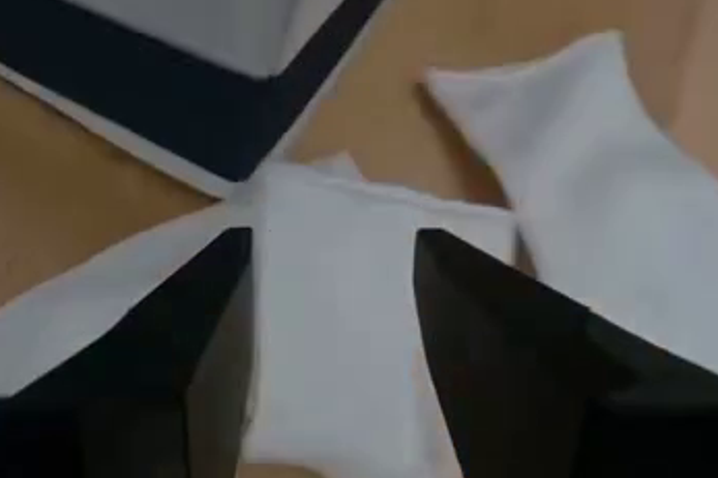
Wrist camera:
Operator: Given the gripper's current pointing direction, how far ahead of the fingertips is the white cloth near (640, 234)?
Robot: 11.2 centimeters in the pointing direction.
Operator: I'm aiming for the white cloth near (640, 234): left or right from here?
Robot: Should be right.
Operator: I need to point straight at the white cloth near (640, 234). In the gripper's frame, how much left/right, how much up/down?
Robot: You'd move 11.6 centimeters right and 5.2 centimeters down.
